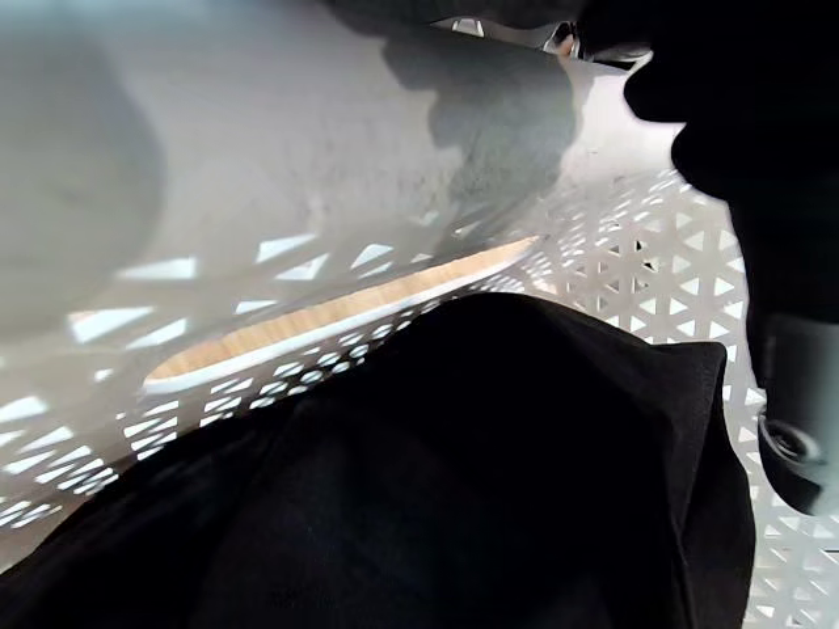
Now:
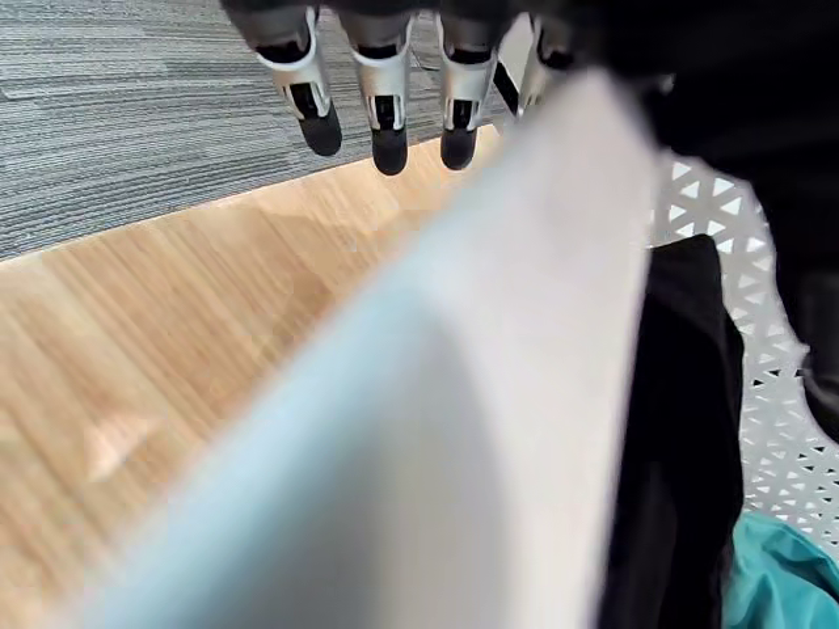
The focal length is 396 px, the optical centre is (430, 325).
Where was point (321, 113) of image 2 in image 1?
moved
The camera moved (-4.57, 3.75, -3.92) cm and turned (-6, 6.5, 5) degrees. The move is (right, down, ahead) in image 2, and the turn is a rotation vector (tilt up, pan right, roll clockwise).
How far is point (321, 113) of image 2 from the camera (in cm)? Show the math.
Match in image 1: it moved, so can't triangulate
Depth ≈ 13.8 cm
